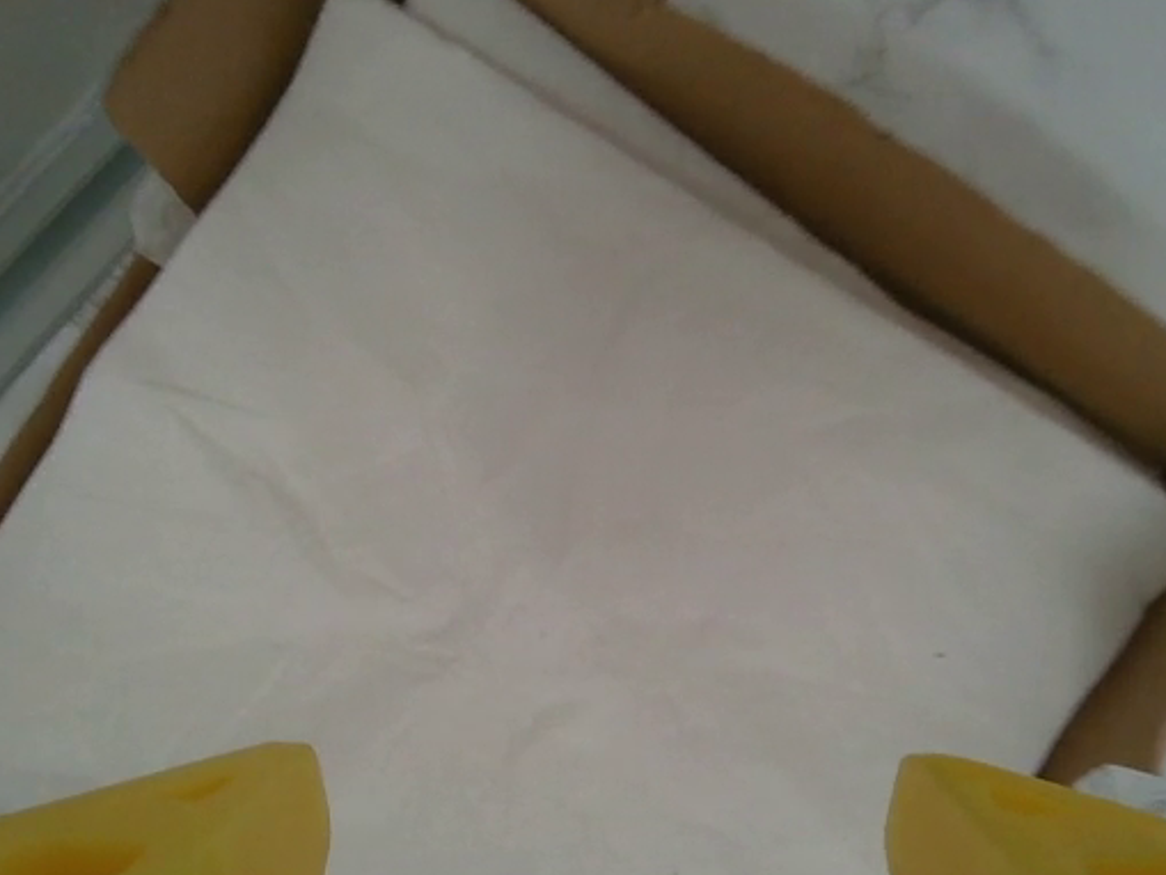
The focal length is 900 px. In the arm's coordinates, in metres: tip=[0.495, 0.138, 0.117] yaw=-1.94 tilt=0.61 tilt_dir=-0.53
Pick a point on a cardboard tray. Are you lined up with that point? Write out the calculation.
Cardboard tray: at (972, 246)
Spot straight below the gripper: (566, 706)
Offset right in the image ≈ 0.072 m
Offset up in the image ≈ 0.086 m
Image right, in the arm's axes = (cos(yaw), sin(yaw)) = (cos(-1.94), sin(-1.94)) = (-0.361, -0.933)
Image up, in the arm's axes = (-sin(yaw), cos(yaw)) = (0.933, -0.361)
Move = offset right × image right + offset up × image up = 0.072 × (-0.361, -0.933) + 0.086 × (0.933, -0.361) = (0.054, -0.098) m
Goal = tip + move = (0.495, 0.138) + (0.054, -0.098) = (0.549, 0.040) m
Length of the move = √(0.054² + (-0.098)²) = 0.112 m
Lined up (within 0.02 m)? 0.112 ≥ 0.02, so no
